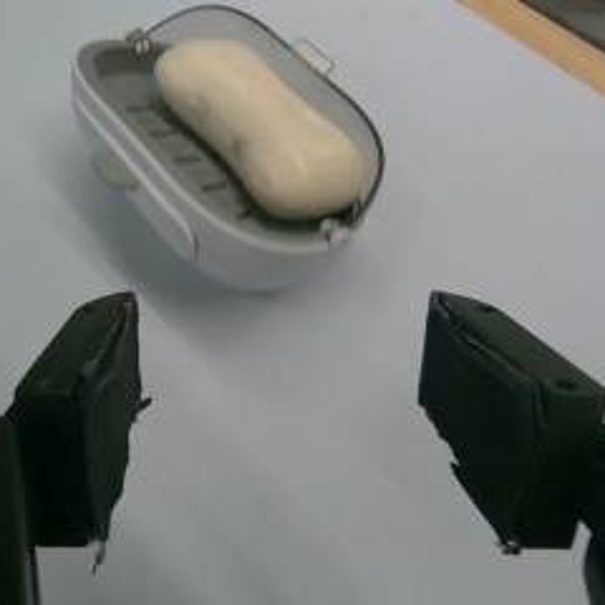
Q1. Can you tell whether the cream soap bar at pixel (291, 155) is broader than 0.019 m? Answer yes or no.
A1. Yes.

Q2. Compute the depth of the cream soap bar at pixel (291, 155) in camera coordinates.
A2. Looks like 0.189 m.

